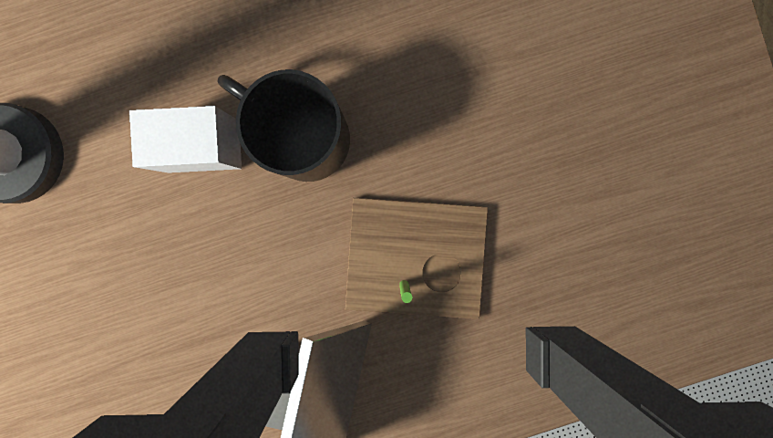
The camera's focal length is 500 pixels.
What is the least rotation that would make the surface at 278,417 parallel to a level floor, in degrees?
0
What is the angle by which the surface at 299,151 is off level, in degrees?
0
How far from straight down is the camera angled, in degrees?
1
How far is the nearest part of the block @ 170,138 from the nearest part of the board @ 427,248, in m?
0.107
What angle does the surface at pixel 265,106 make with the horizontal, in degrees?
90
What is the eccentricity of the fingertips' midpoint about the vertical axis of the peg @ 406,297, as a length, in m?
0.025
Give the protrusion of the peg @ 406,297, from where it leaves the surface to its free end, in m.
0.066
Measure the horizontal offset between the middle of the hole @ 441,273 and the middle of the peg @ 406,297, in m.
0.036
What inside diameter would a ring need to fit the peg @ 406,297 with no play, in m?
0.008
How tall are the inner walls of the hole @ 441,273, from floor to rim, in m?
0.004
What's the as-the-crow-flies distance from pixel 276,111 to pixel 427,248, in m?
0.186
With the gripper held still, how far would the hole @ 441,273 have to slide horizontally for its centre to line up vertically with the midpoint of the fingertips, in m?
0.043
